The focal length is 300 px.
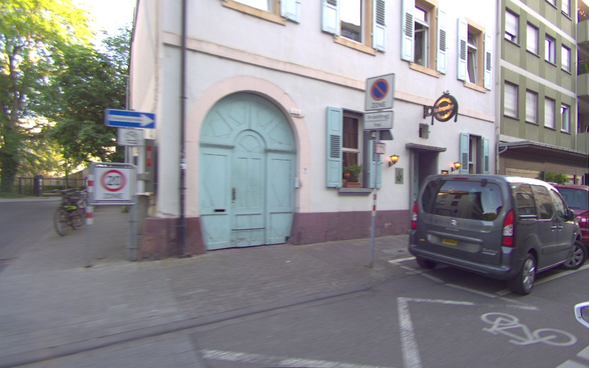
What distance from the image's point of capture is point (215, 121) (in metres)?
6.37

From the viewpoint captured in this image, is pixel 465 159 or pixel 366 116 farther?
pixel 465 159

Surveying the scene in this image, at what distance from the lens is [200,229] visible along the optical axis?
619 centimetres

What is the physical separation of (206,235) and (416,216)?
4.14 meters

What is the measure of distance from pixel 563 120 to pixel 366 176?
48.5 ft

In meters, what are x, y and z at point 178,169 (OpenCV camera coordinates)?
(-2.25, -0.31, 5.73)

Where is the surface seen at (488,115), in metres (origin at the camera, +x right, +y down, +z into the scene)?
(7.46, -2.65, 11.75)

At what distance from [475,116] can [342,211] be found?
718 centimetres

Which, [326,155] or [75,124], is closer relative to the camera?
[326,155]

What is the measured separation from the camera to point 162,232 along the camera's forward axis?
18.6 feet

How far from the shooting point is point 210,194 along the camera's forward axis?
6.31m

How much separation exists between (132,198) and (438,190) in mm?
5484

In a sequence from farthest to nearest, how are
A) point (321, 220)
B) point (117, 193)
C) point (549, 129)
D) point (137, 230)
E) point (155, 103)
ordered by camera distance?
point (549, 129) > point (321, 220) > point (137, 230) > point (155, 103) > point (117, 193)

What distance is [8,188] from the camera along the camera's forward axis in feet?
83.6

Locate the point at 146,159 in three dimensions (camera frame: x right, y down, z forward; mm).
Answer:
(-2915, -503, 5864)

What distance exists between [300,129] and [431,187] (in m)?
3.28

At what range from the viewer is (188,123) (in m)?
5.89

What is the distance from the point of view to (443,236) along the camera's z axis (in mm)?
5036

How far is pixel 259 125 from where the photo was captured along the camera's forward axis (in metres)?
6.90

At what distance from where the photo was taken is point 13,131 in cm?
2526

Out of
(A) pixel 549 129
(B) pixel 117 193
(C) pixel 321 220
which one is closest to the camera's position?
(B) pixel 117 193

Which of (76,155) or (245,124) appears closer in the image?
(245,124)

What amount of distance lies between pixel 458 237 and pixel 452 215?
347 millimetres
